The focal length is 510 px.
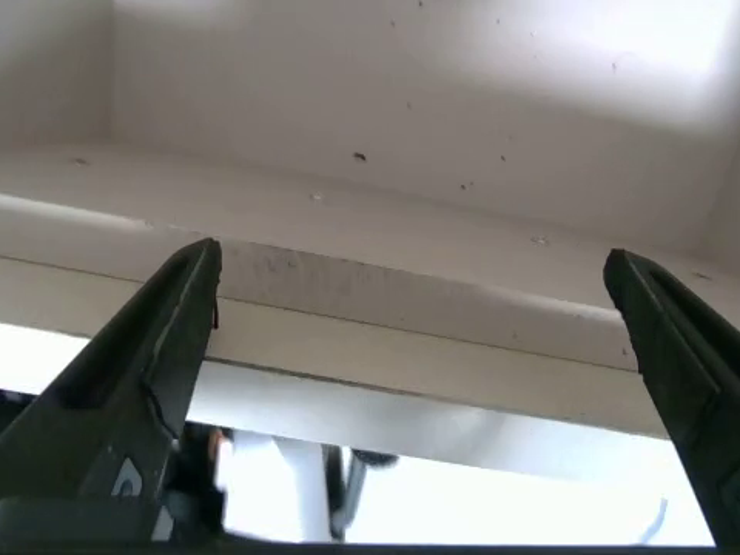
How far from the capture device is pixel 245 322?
14.2 centimetres

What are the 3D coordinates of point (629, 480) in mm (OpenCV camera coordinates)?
(69, 54, 131)

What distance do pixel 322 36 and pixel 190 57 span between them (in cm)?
7.0

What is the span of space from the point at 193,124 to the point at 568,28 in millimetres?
200

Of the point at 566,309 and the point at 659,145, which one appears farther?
the point at 659,145

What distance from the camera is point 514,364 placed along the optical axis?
0.146 meters

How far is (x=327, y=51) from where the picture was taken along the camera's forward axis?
10.18 inches

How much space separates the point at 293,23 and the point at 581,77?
15.0 cm

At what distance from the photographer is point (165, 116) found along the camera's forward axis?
271 millimetres

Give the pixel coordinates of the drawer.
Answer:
(398, 302)

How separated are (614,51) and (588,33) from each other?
1.7 centimetres

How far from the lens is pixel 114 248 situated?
14.4 centimetres

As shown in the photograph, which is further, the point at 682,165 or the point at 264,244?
the point at 682,165

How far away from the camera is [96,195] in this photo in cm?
15.9

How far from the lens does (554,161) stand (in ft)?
0.889

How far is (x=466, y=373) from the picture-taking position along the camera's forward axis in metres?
0.137

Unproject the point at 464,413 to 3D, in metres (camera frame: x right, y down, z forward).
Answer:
(0.024, 0.035, 0.127)

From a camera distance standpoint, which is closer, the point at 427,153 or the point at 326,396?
the point at 326,396
